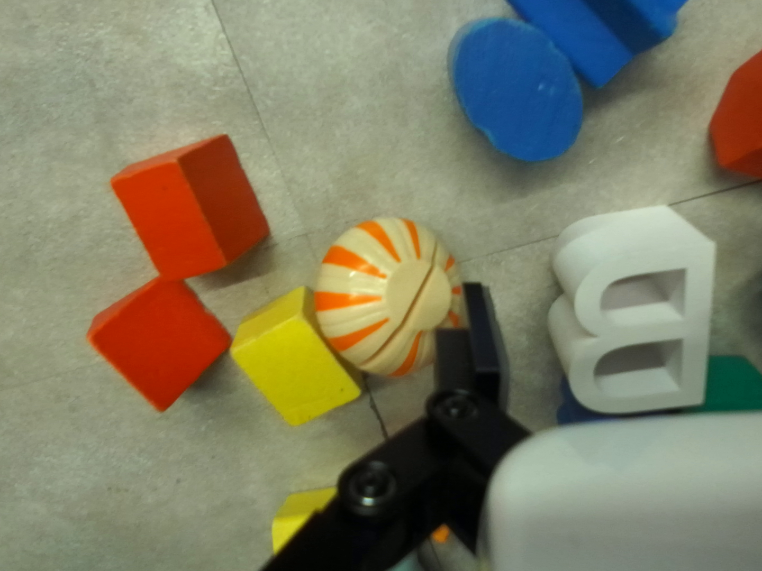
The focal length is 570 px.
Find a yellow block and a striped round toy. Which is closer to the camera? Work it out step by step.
Yellow block: at (283, 356), depth ≈ 20.6 cm
Striped round toy: at (389, 286), depth ≈ 18.3 cm
Depths: 18.3 < 20.6
Closer: striped round toy
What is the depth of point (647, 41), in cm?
16.0
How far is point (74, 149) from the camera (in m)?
0.210
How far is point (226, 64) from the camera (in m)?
0.197
